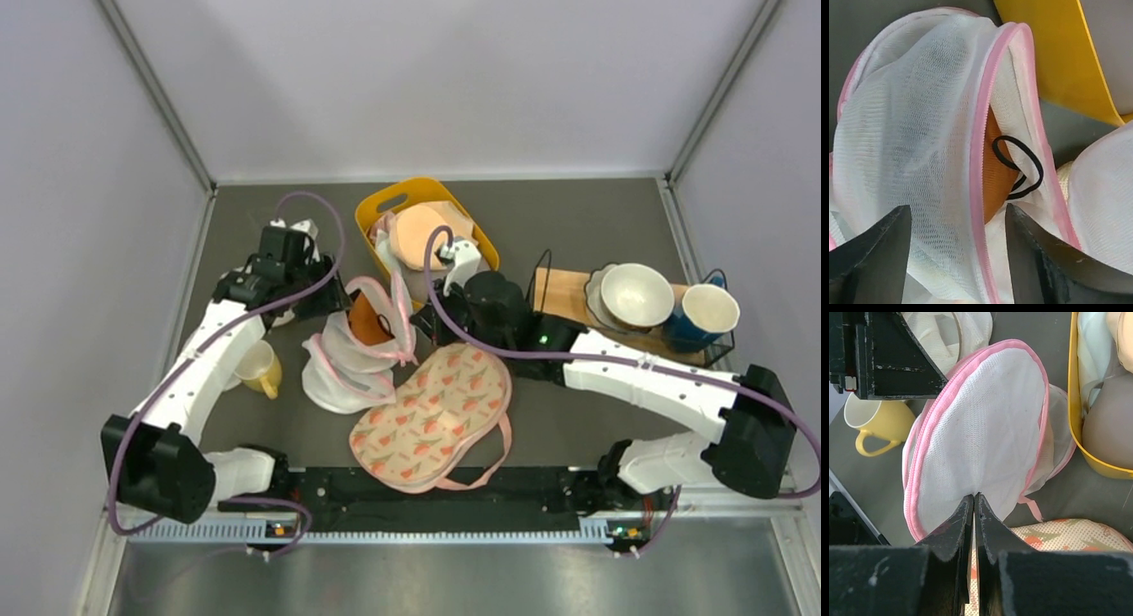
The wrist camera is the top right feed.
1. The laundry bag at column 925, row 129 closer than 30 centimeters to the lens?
Yes
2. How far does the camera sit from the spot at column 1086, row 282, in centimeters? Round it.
It's about 6 centimeters away.
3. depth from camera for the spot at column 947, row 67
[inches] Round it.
It's roughly 6 inches from the lens.
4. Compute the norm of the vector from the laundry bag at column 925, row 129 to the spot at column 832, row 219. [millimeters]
roughly 100 millimeters
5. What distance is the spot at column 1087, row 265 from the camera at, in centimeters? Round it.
It's 8 centimeters away.
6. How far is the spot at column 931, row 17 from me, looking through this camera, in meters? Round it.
Maybe 0.25 meters.
